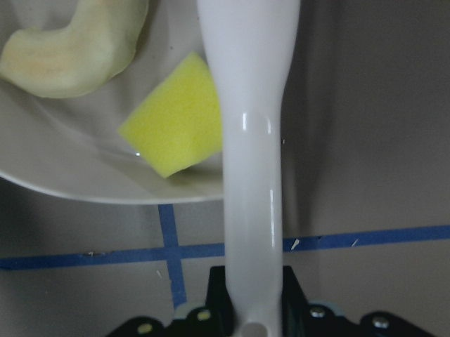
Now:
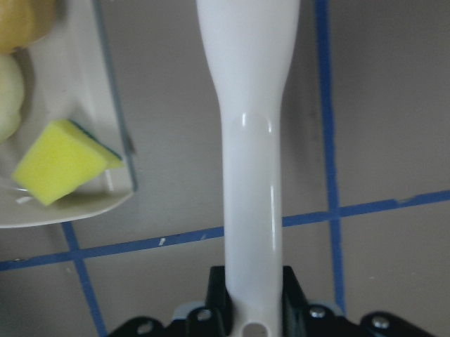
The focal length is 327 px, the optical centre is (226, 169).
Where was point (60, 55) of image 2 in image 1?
out of view
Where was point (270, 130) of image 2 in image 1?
moved
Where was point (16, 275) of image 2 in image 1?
[86, 274]
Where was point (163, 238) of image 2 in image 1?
[298, 240]
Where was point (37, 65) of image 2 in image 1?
out of view
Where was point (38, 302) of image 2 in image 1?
[109, 314]
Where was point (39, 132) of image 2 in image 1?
[158, 74]
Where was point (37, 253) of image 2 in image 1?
[121, 246]
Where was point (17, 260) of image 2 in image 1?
[92, 253]
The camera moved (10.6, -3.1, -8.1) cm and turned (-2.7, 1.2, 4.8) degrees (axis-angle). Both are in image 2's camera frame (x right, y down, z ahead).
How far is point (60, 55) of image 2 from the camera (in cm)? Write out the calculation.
Match in image 1: out of view, so can't triangulate
Depth ≈ 25.4 cm
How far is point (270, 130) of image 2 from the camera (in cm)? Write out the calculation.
Match in image 1: it moved, so can't triangulate
Depth ≈ 12.8 cm
